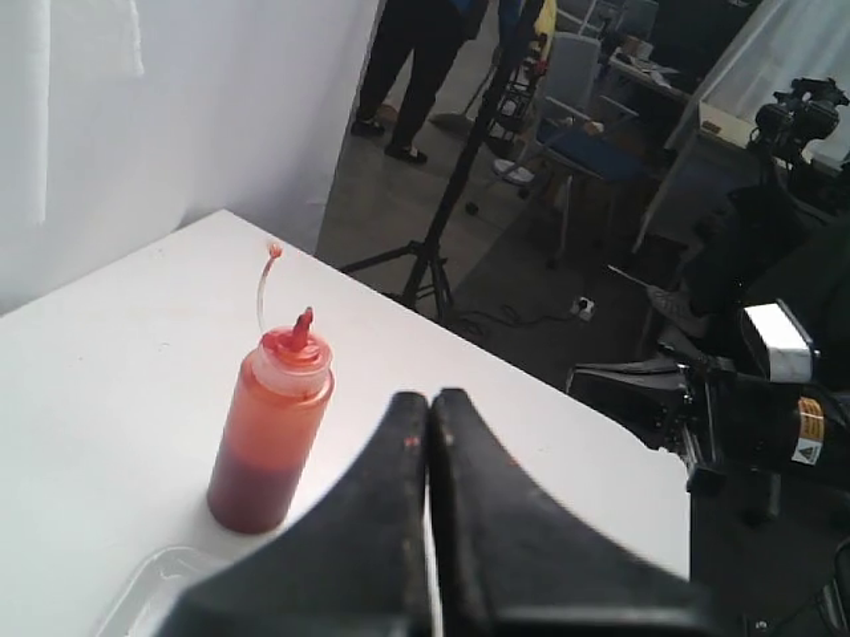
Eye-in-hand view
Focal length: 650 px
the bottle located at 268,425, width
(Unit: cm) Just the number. 6.4
